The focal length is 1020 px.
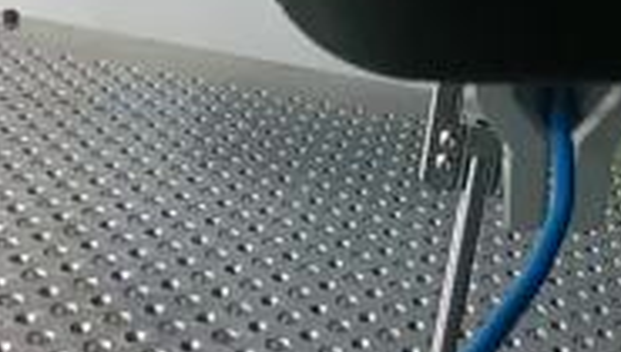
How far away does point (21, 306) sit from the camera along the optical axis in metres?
0.40

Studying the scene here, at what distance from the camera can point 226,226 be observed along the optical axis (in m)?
0.48

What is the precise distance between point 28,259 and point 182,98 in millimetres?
206

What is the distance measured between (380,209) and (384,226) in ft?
0.06

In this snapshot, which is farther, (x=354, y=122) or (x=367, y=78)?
(x=367, y=78)

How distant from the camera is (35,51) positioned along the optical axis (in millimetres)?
662

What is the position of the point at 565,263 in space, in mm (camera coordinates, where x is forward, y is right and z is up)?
(476, 121, -42)

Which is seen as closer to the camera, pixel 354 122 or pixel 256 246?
pixel 256 246

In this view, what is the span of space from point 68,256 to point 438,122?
0.21 m

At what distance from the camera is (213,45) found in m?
1.19

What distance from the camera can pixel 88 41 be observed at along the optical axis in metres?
0.69

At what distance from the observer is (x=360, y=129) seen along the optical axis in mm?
610

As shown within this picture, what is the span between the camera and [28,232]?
1.481 ft

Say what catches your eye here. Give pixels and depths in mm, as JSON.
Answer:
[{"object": "clip", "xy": [448, 139], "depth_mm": 277}, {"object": "thin post", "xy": [448, 310], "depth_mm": 301}]

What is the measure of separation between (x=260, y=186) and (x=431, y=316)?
0.13 meters

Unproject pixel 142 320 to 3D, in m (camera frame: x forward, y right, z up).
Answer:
(0.398, -0.062, -0.054)

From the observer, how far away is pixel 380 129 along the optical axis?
2.016 feet
